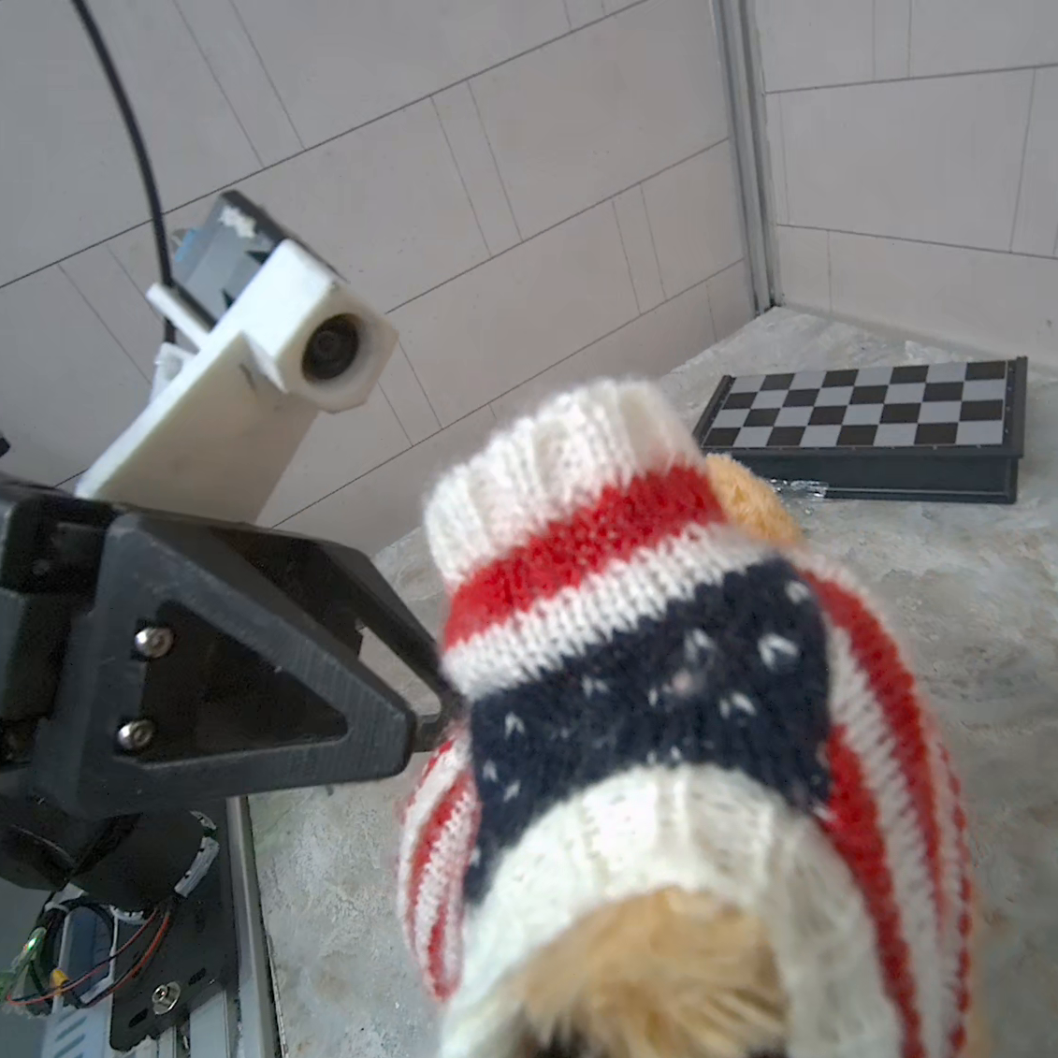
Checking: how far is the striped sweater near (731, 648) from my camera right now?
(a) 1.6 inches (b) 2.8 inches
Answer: b
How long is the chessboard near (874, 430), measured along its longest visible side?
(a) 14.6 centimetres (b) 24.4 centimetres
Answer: b
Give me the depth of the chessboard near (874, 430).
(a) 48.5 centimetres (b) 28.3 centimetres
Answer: a
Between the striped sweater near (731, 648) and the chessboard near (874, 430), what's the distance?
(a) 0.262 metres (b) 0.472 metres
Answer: b
